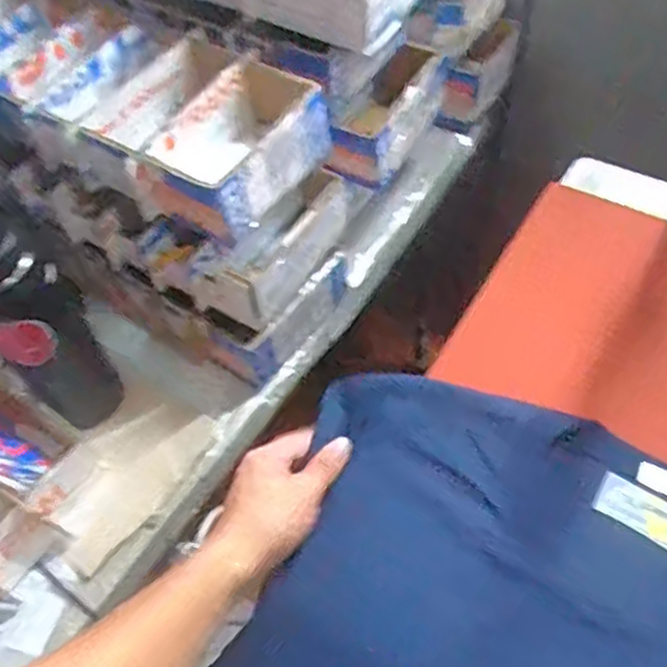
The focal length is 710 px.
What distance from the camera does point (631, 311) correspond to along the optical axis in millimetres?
608

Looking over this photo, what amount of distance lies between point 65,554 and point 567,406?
0.470 m

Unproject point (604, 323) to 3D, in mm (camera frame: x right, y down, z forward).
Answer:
(228, -8, 601)

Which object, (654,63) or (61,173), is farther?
(654,63)

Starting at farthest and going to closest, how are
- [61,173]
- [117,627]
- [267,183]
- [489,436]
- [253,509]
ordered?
[61,173] > [267,183] > [489,436] > [253,509] > [117,627]

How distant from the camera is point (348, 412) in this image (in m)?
0.557

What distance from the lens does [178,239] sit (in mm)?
668

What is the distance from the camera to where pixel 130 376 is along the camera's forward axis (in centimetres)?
76.8

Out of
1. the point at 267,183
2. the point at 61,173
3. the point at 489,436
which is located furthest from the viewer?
the point at 61,173

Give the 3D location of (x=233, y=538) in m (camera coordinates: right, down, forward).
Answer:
(-0.067, 0.137, 0.477)

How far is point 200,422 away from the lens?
72.5 centimetres

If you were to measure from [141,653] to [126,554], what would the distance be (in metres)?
0.238

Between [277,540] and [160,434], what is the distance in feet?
0.926

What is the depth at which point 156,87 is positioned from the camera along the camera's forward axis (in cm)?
68.3

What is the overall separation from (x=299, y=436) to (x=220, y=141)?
1.038 feet

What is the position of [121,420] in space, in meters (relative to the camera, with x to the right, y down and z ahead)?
(-0.220, 0.090, 0.741)

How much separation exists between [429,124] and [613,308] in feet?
1.149

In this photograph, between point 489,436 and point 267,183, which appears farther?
point 267,183

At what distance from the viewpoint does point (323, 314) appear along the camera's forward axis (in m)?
0.776

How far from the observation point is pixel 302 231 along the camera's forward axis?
2.174 ft

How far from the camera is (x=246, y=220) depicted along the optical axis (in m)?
0.631

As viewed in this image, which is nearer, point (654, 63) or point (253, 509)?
point (253, 509)

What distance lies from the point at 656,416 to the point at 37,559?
21.85 inches
